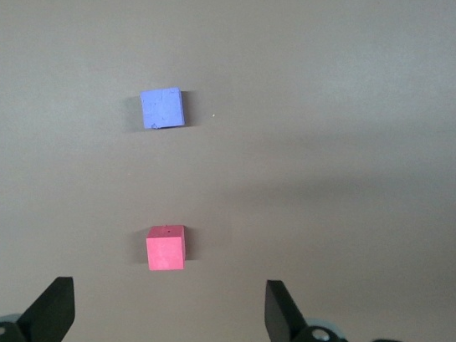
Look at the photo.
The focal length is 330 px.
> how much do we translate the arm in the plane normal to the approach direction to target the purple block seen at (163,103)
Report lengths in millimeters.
left: 33, up: 145
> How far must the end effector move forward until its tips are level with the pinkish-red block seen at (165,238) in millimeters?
377
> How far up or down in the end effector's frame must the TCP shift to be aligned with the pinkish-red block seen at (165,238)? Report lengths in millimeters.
down: 77
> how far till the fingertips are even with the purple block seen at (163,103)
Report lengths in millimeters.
359
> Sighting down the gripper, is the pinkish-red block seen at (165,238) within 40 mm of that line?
no
